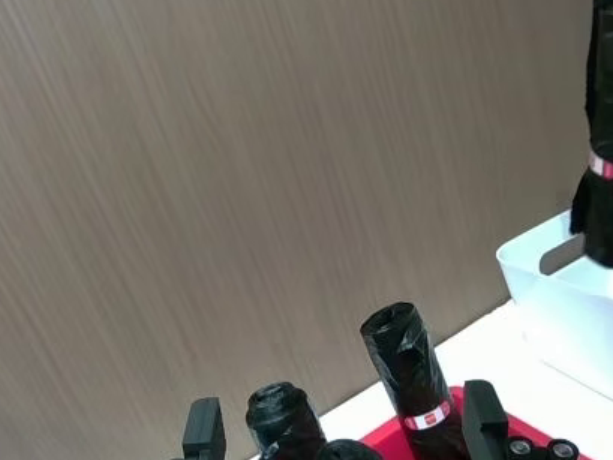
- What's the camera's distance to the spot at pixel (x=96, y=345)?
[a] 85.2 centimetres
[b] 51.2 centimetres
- [b] 51.2 centimetres
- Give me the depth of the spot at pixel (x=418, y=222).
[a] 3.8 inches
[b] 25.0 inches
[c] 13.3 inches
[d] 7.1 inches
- [b] 25.0 inches
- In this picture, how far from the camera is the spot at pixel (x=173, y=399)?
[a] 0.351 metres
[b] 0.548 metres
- [b] 0.548 metres
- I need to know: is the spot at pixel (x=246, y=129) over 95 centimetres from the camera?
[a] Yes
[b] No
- [b] No
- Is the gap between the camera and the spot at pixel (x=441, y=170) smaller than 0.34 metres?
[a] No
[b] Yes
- [a] No
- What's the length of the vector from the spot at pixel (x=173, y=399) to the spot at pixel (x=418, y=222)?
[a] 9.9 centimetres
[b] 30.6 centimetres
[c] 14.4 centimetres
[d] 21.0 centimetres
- [b] 30.6 centimetres
